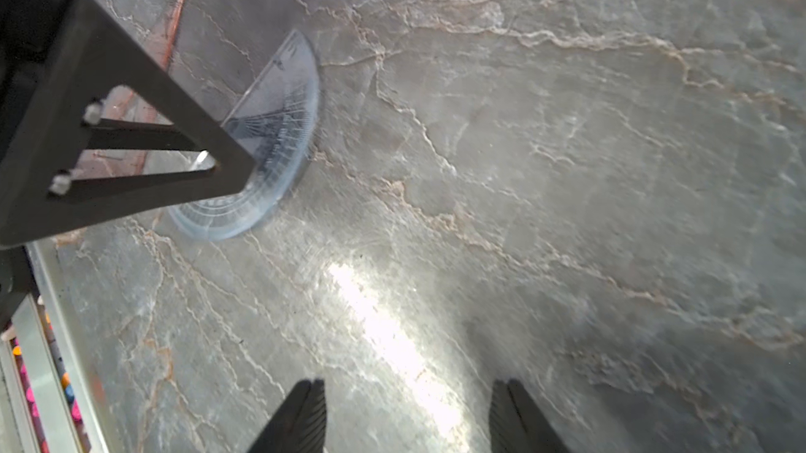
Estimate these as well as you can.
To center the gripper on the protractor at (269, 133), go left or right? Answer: left
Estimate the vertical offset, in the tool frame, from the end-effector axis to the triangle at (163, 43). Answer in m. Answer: up by 0.044 m
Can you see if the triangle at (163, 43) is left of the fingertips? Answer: yes
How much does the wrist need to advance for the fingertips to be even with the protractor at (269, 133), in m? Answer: 0.115 m
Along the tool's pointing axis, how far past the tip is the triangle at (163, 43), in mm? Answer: 179 mm
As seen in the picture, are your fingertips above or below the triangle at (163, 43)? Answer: below
